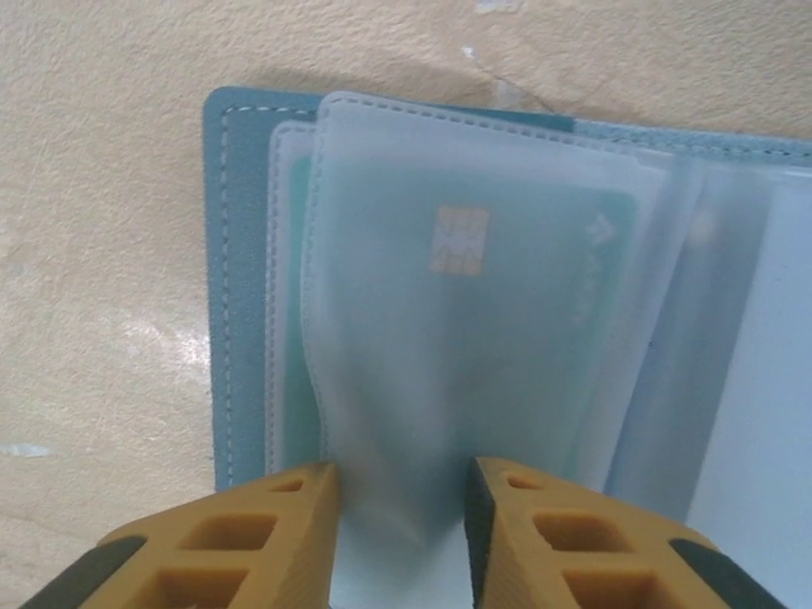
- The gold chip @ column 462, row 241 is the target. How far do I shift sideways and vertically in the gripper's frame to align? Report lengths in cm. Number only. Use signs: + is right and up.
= 0.9, 4.5
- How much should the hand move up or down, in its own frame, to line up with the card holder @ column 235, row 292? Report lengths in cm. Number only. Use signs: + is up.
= 3.4
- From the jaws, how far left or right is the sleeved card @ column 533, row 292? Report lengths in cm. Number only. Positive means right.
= 2.0
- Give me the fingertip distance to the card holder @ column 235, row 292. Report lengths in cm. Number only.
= 4.7
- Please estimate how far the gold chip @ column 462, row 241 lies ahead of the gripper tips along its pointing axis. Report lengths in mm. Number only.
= 6
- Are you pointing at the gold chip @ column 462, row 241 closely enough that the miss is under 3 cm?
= No
